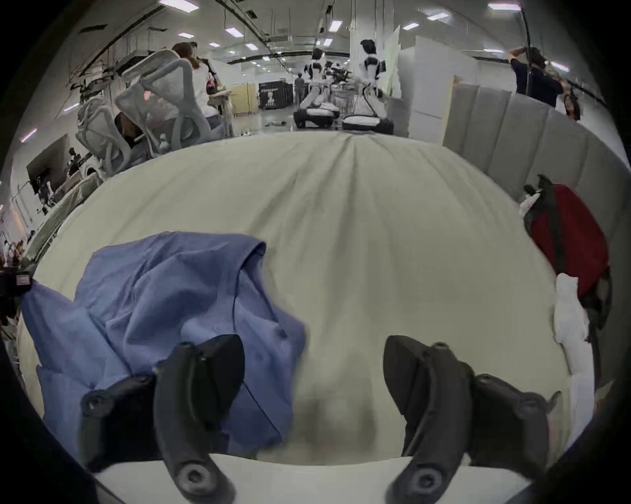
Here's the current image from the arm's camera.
Please give distance of point 467,311 from point 373,394. (in inches) A rough figure will do. Number only.
5
For the log: distance between point 469,211 and point 260,367 (inches)? A rough figure will do. Number only.
15
Tell me by how much point 379,164 is farther from the camera than point 373,394. (in inches) A rough figure will do. Number only.
11
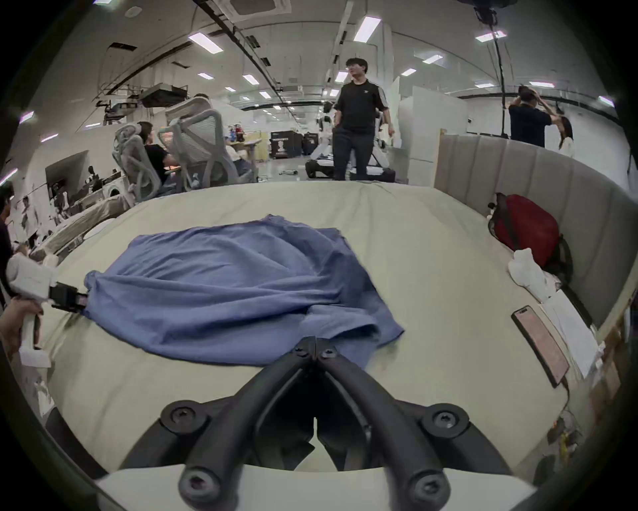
Please give distance of point 283,294 from point 377,142. (in inches) A rough figure will do. Number only.
118
For the log: distance between point 160,222 and point 259,377 (inches)? A rough figure will do. Number only.
29
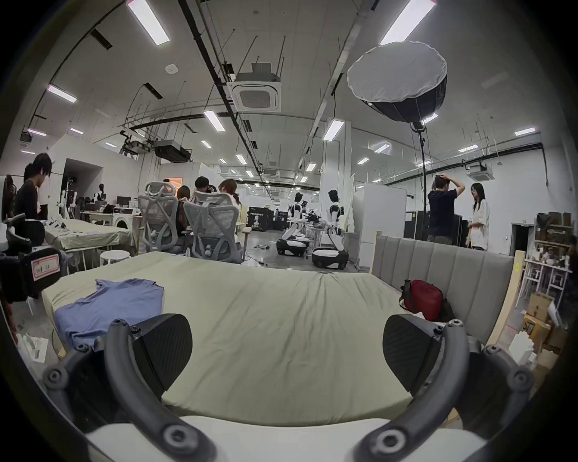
Please give distance of point 413,207 from point 350,118. (in inches) A rough figure will do. Number only.
190
For the log: distance between point 340,312 and point 337,278 (inches)? A rough figure will do. Number only.
20
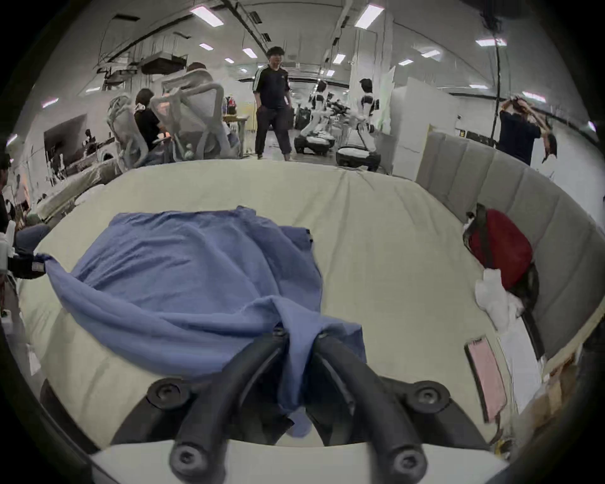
Please give distance of point 398,242 from point 227,327. (in inches) A rough figure will do. Number only.
16
For the log: distance between point 316,135 and point 326,285 (inches)? A rough figure will do. Number only.
150
